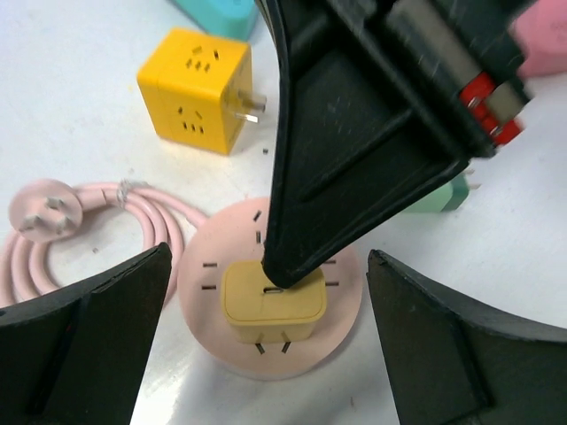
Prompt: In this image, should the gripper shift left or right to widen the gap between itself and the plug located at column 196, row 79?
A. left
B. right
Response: B

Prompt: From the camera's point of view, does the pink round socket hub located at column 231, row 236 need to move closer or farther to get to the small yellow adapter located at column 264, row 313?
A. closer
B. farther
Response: A

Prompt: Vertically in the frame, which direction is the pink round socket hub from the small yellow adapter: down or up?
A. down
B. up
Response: B

